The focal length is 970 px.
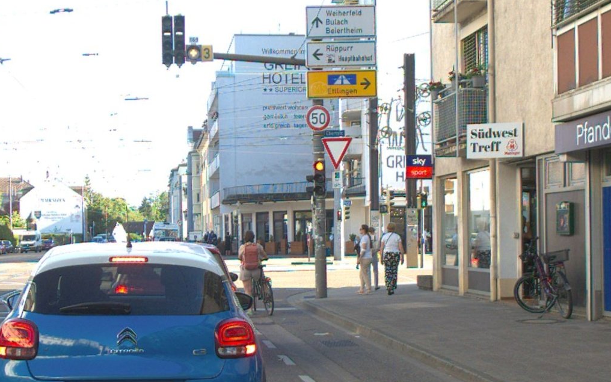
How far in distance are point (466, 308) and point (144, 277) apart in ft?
41.9

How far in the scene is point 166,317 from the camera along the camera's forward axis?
5.59m

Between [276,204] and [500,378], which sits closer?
[500,378]

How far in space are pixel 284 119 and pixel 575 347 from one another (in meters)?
63.5

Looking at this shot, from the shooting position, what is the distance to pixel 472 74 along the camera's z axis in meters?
19.6

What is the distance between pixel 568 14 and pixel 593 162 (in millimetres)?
2167

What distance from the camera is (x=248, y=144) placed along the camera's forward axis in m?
74.1

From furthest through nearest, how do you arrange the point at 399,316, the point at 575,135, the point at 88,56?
the point at 88,56 → the point at 399,316 → the point at 575,135

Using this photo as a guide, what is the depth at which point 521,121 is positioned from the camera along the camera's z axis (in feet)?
59.0

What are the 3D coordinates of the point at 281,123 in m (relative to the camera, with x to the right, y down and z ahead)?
(-1.91, -4.95, 74.68)

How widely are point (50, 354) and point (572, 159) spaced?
443 inches

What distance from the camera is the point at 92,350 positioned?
5.48 metres

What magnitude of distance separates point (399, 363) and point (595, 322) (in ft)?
13.6

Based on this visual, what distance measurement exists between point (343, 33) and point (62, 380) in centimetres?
1891

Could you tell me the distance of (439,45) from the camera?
2315 centimetres

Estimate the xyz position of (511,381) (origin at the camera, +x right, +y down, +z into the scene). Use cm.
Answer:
(200, 177, 957)

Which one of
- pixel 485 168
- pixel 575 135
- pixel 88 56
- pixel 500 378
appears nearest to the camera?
pixel 500 378

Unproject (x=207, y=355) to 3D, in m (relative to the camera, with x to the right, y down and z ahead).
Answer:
(-0.57, 0.91, 5.57)

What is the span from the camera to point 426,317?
16546 millimetres

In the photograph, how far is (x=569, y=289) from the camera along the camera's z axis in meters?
15.4

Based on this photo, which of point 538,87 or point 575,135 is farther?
point 538,87

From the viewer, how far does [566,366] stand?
10.3m

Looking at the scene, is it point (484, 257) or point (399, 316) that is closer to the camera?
point (399, 316)
